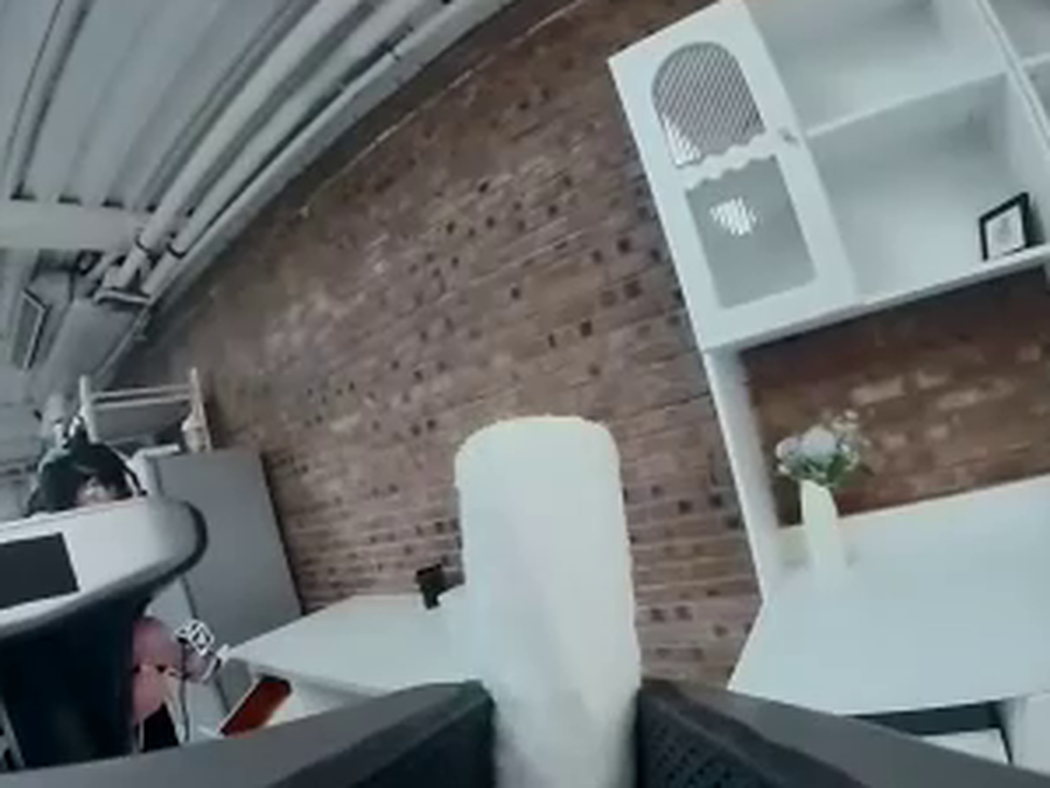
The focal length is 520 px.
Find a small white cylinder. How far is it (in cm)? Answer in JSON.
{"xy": [551, 586], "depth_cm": 10.1}
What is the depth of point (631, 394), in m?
1.37
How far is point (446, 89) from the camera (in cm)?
156.6
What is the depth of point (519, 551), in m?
0.10
